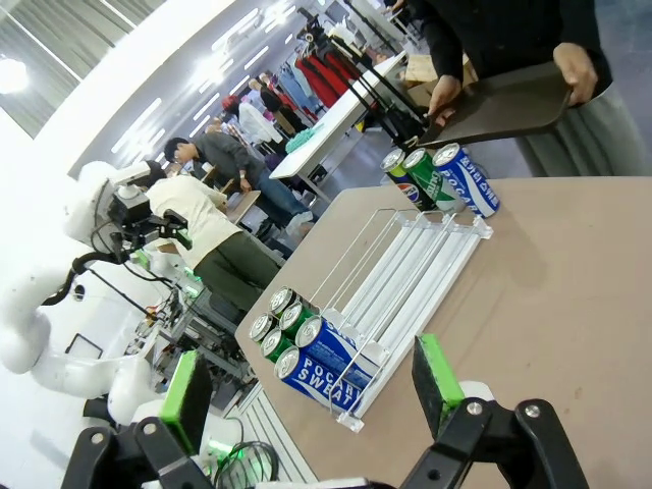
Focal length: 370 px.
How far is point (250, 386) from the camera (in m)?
2.713
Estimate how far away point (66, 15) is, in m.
3.063
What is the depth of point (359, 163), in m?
3.980
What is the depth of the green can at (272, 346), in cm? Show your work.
True size ≈ 4.3 cm
Edges: (264, 355), (284, 336)
Size in the image = √((284 - 264)² + (355 - 336)²) = 28 px
Distance from the camera = focal length × true size / size in the image = 370 × 4.3 / 28 = 56.8 cm
